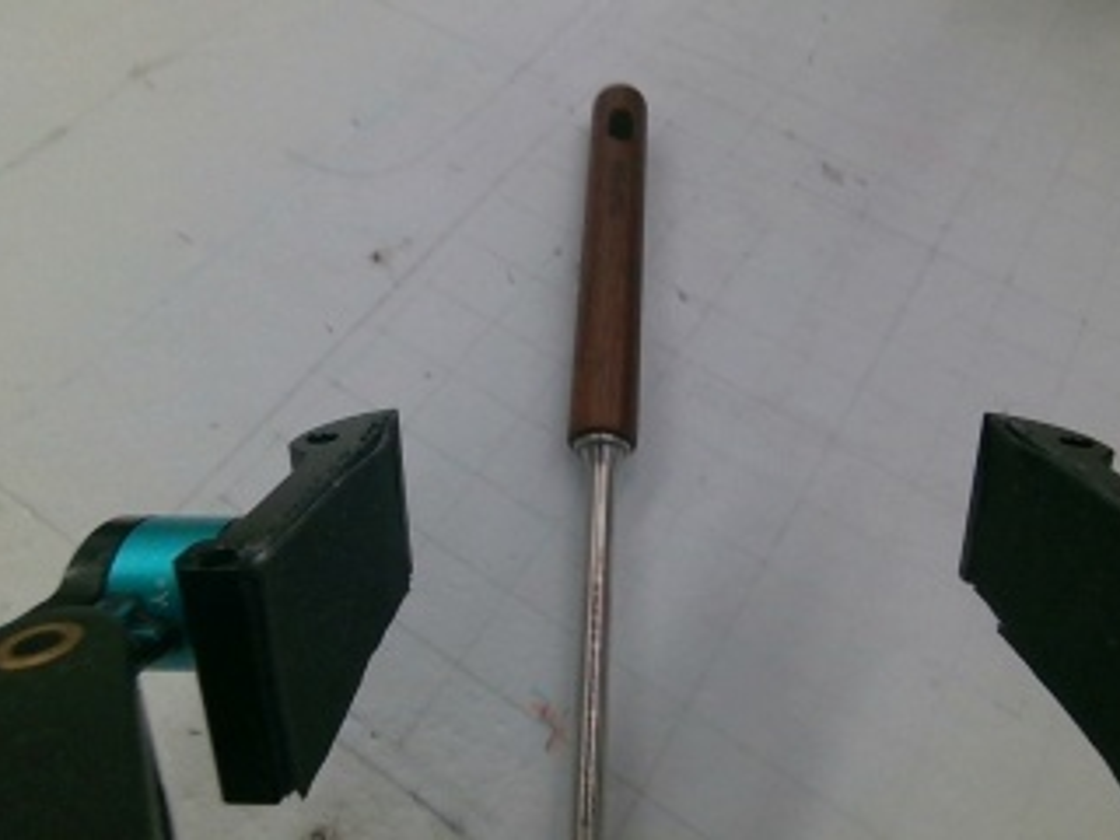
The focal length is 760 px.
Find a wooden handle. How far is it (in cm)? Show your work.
Pixel: (610, 302)
Edges: (582, 263), (638, 266)
Apparent size = √((638 − 582)² + (266 − 263)²) = 56 px
Real size ≈ 1.5 cm
Distance from the camera = focal length × real size / apparent size = 760 × 1.5 / 56 = 20.4 cm
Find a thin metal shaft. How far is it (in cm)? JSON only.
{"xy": [600, 449], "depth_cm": 18.4}
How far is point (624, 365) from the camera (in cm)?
19.1
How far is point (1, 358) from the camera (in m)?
0.199
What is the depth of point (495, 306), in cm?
21.6
